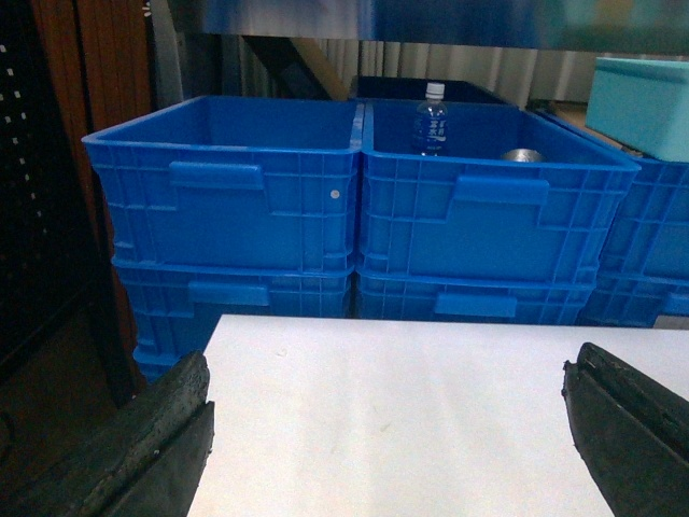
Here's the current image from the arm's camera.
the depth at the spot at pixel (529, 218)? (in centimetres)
~51.4 cm
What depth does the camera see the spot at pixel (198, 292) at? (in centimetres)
~55.2 cm
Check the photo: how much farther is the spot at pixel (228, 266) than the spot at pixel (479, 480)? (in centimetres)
~18.2 cm
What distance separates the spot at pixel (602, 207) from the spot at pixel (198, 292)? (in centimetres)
~50.2 cm
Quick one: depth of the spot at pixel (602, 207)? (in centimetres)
~51.0 cm
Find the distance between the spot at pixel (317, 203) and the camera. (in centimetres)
~50.6 cm
